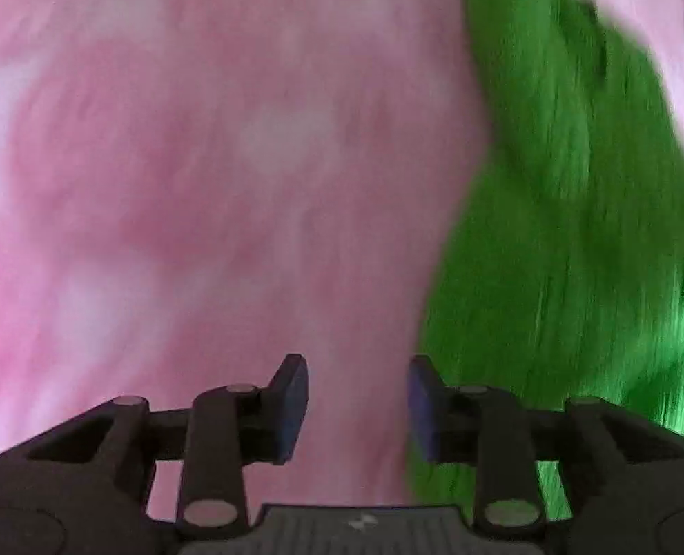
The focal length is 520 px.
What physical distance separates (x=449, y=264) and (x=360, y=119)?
0.10 m

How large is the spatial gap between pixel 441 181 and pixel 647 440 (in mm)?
247

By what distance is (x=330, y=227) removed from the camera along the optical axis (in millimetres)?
268

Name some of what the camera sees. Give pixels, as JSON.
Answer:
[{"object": "green knitted garment", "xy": [573, 216]}]

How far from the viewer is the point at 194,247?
237 millimetres

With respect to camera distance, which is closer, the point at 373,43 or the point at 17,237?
the point at 17,237

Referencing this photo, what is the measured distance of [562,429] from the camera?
0.09m

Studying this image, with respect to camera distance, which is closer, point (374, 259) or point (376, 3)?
point (374, 259)

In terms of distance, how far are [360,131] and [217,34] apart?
104 millimetres

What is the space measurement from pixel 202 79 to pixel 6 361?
0.18m

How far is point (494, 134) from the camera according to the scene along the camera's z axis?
337mm

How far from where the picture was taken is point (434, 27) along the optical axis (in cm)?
34.2

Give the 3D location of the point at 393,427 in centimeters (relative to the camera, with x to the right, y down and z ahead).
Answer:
(2.6, 7.9, 26.0)

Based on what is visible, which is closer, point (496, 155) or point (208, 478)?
point (208, 478)

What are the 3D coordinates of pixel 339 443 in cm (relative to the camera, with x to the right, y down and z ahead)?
(-0.2, 8.2, 24.6)

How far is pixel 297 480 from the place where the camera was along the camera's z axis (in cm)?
23.7

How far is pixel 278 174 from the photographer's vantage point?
0.26 meters

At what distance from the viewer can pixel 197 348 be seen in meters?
0.23
